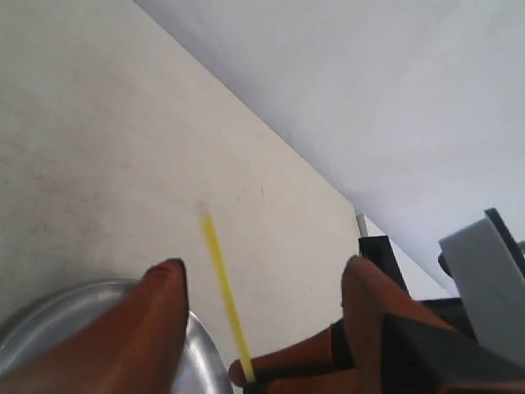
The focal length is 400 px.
The left/right displacement of the plate located at (50, 320) relative to the tool tip is 14.9 cm to the left.
Only counting the approach direction, the plate located at (50, 320) is forward of the fingertip plane by 13.1 cm.
For the jaws to point directly at the plate located at (50, 320), the camera frame direction is down.
